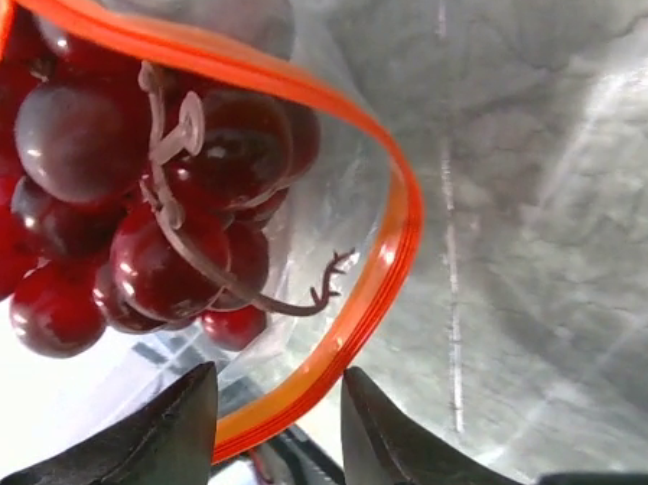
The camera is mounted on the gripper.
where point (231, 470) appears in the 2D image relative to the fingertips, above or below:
below
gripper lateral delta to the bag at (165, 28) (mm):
left by 17
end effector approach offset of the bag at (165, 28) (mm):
16
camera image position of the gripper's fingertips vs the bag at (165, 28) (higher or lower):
lower
